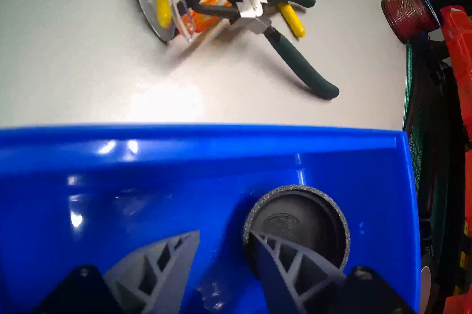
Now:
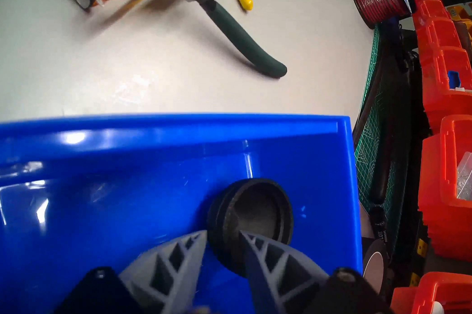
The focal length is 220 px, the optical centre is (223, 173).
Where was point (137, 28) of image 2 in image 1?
[210, 60]
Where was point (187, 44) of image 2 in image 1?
[252, 73]
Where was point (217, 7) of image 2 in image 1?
[281, 37]
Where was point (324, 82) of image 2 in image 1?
[369, 100]
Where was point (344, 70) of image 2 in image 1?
[385, 87]
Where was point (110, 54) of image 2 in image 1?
[189, 84]
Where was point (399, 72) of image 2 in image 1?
[433, 85]
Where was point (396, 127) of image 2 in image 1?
[436, 139]
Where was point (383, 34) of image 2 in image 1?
[415, 48]
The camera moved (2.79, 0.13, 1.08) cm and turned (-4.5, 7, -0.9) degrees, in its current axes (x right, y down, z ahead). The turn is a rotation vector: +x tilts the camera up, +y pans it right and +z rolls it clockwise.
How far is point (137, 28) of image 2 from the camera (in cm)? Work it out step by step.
In image 1: (210, 60)
Lens distortion: too large to triangulate
Estimated depth ~ 12.3 cm
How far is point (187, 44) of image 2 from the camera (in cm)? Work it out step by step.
In image 1: (252, 73)
Lens distortion: too large to triangulate
Estimated depth ~ 14.2 cm
